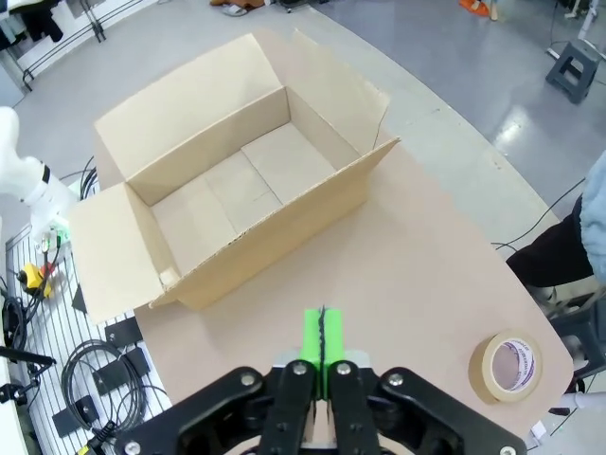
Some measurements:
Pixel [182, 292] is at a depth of 17.3 inches.
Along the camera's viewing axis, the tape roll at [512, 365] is 17.4 inches out.
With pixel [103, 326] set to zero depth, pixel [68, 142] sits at 53.9 inches.
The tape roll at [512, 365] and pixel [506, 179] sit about 57.4 inches from each other.
